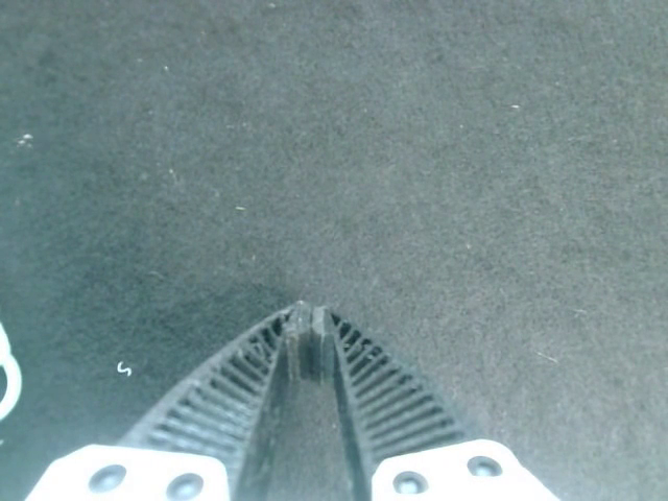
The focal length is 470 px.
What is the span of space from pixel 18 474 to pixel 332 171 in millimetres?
136

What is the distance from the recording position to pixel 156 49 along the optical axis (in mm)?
165

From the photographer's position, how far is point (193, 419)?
8.5cm

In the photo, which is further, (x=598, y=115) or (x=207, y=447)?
(x=598, y=115)

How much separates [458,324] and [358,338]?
0.175 feet

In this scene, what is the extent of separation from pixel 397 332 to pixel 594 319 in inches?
2.55

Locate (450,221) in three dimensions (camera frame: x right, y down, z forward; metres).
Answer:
(0.040, -0.007, 0.159)

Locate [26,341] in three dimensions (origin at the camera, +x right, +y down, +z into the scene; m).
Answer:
(-0.096, 0.031, 0.149)

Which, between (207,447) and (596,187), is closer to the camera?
(207,447)

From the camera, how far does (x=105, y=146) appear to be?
0.159 m

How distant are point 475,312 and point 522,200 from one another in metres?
0.041

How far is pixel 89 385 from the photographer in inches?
5.81

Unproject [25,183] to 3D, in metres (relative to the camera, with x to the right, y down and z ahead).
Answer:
(-0.101, -0.020, 0.157)

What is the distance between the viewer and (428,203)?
0.159 metres

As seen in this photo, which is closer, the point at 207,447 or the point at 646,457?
the point at 207,447

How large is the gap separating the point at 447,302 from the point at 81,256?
120mm

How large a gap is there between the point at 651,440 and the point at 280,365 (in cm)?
12.6

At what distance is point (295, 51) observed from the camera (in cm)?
16.6

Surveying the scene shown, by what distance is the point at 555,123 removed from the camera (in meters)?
0.165

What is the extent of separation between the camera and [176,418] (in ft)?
0.278

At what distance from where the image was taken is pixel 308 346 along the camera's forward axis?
0.122 m
